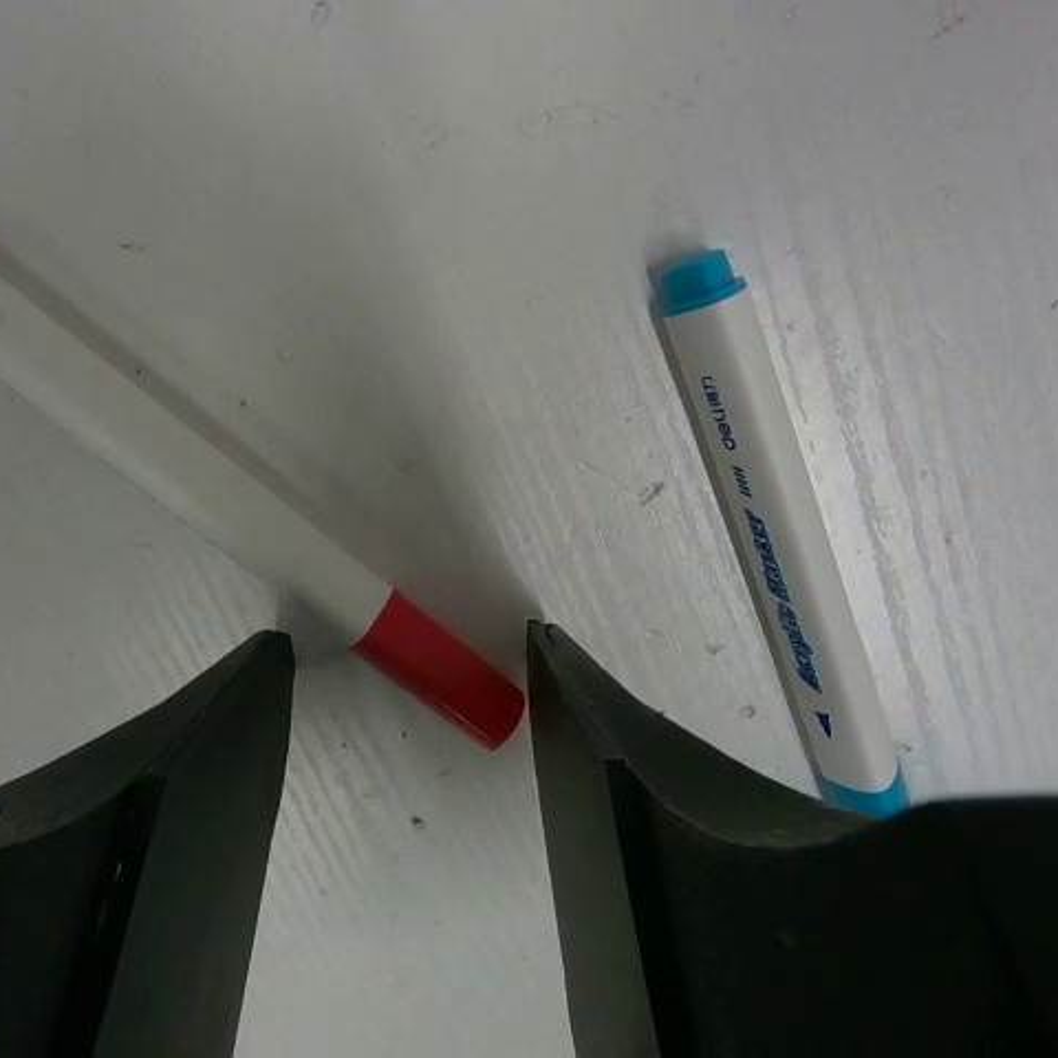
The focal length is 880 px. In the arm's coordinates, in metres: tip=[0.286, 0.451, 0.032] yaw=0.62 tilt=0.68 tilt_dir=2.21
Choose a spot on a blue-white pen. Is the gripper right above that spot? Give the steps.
Blue-white pen: at (770, 554)
Where the gripper would land: (408, 647)
Error right in the picture: about 0.058 m
Error up in the picture: about 0.018 m
Picture right, in the arm's axes = (cos(yaw), sin(yaw)) = (cos(0.62), sin(0.62)) = (0.814, 0.581)
Picture up, in the arm's axes = (-sin(yaw), cos(yaw)) = (-0.581, 0.814)
Move = error right * picture right + error up * picture up = 0.058 * (0.814, 0.581) + 0.018 * (-0.581, 0.814) = (0.037, 0.048) m
Goal = tip + move = (0.286, 0.451) + (0.037, 0.048) = (0.323, 0.499) m
Distance to move = sqrt(0.037^2 + 0.048^2) = 0.061 m
Lined up (within 0.02 m)? 0.061 >= 0.02, so no
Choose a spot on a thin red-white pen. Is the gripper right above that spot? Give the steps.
Thin red-white pen: at (150, 452)
Where the gripper would land: (408, 647)
Error right in the picture: about -0.042 m
Error up in the picture: about 0.035 m
Picture right, in the arm's axes = (cos(yaw), sin(yaw)) = (cos(0.62), sin(0.62)) = (0.814, 0.581)
Picture up, in the arm's axes = (-sin(yaw), cos(yaw)) = (-0.581, 0.814)
Move = error right * picture right + error up * picture up = -0.042 * (0.814, 0.581) + 0.035 * (-0.581, 0.814) = (-0.055, 0.004) m
Goal = tip + move = (0.286, 0.451) + (-0.055, 0.004) = (0.231, 0.455) m
Distance to move = sqrt((-0.055)^2 + 0.004^2) = 0.055 m
Lined up (within 0.02 m)? 0.055 >= 0.02, so no
